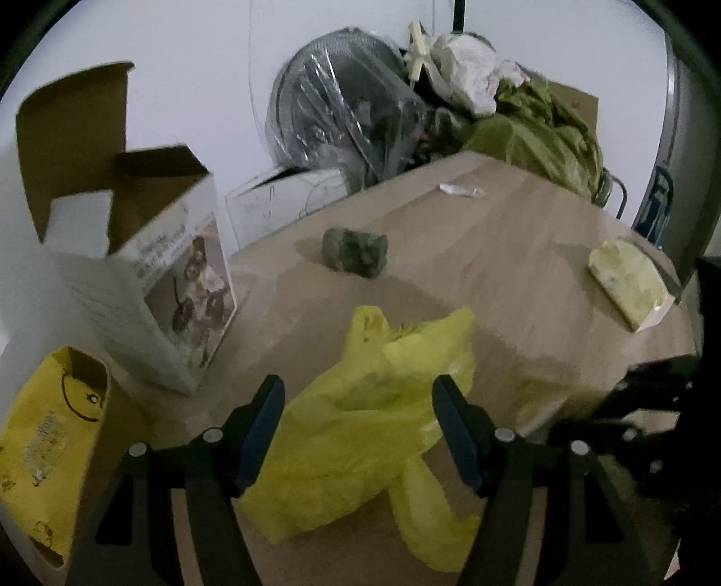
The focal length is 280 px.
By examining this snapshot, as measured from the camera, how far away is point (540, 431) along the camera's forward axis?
0.117 m

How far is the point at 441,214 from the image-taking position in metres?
0.343

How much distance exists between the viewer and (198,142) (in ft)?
1.197

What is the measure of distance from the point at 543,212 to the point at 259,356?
467 millimetres

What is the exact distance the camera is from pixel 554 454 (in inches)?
2.43

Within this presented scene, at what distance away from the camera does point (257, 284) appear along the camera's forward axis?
0.251 meters

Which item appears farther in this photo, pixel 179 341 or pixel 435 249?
pixel 435 249

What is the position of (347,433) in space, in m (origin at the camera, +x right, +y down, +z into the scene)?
(-0.004, 0.058, 0.118)

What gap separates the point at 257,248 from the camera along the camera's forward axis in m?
0.296

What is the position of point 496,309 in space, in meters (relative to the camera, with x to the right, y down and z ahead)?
(0.127, 0.001, 0.228)

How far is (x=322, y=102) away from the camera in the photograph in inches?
17.70

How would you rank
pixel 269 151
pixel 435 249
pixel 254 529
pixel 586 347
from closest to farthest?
1. pixel 254 529
2. pixel 586 347
3. pixel 435 249
4. pixel 269 151

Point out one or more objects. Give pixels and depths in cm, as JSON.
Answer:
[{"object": "yellow bag", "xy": [374, 405], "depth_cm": 12.7}]

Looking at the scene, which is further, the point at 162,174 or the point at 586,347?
the point at 586,347

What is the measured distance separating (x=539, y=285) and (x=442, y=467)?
0.216 metres

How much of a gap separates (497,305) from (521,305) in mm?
27

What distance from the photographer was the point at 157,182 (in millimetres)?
144

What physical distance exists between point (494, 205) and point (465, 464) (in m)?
0.405
